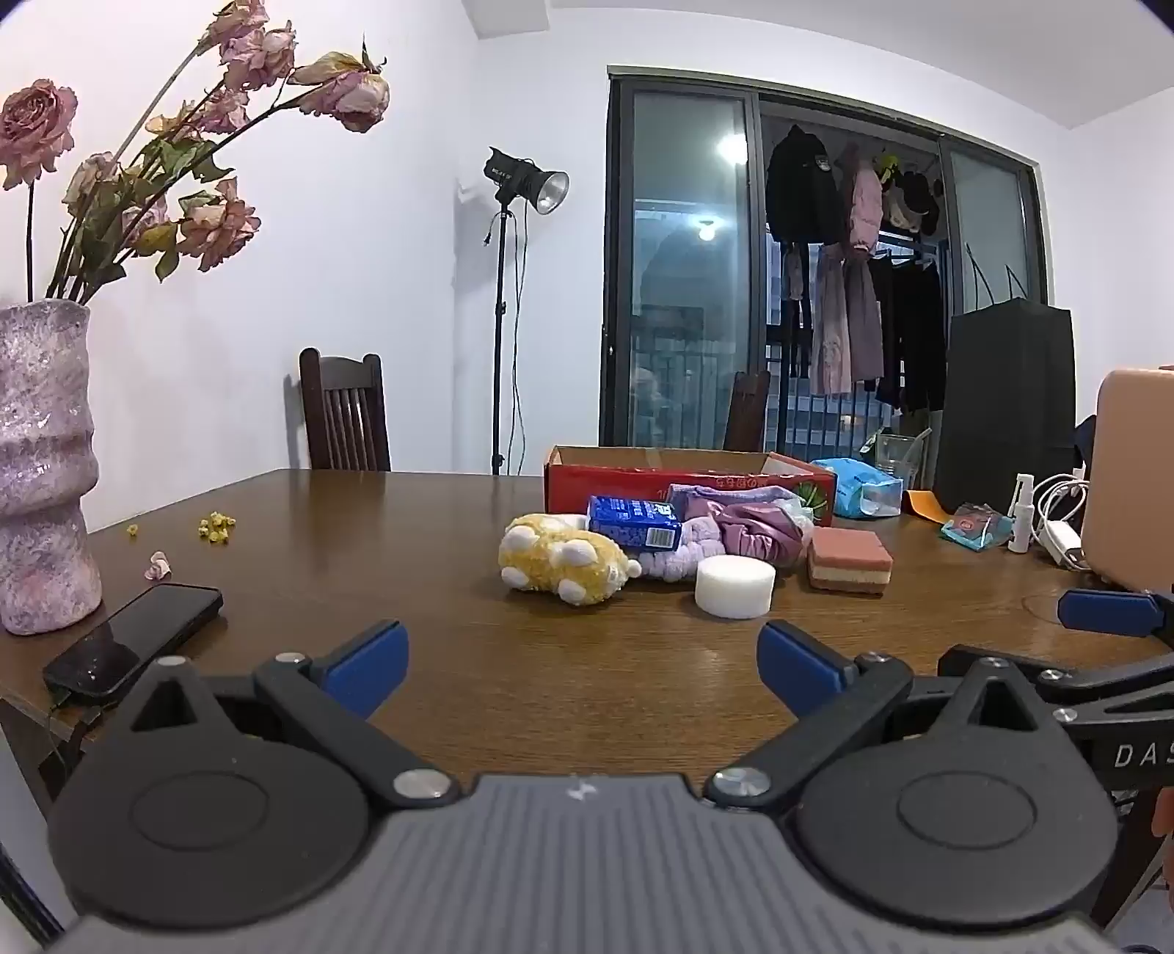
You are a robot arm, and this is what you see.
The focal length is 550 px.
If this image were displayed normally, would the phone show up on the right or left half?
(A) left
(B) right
A
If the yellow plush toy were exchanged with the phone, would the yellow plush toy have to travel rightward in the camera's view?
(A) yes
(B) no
B
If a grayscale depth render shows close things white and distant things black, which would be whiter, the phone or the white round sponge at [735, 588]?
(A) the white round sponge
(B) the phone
B
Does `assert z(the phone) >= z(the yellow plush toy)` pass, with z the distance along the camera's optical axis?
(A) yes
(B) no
B
